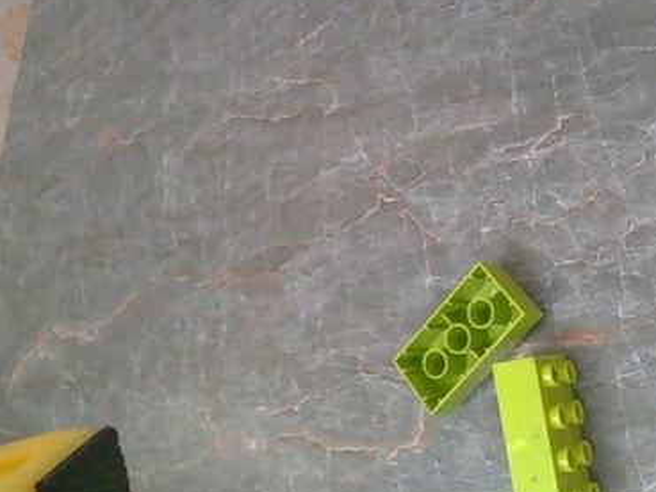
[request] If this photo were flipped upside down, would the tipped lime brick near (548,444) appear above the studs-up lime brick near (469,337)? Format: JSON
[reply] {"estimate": "yes"}
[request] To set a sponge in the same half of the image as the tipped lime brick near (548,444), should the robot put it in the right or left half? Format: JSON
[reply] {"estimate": "right"}
